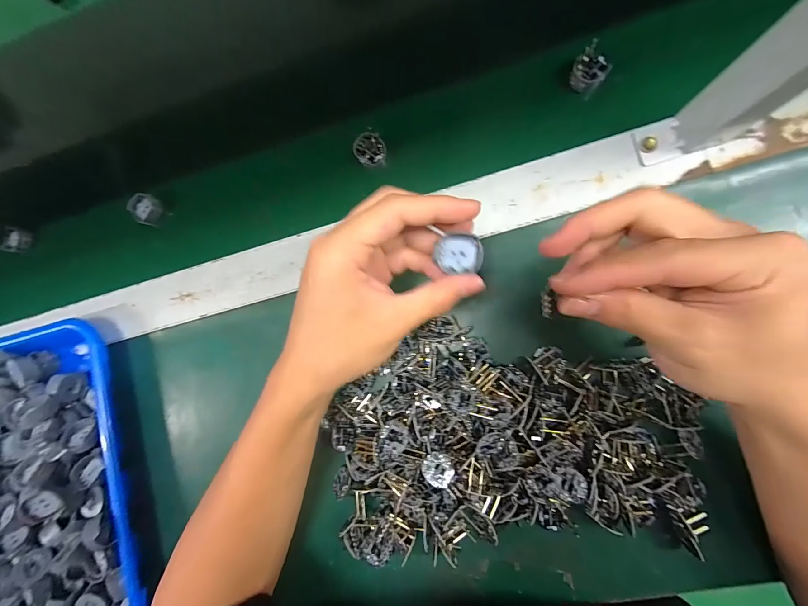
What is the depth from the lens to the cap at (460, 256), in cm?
20.3
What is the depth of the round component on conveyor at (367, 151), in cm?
31.0
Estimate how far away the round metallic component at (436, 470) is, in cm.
26.2
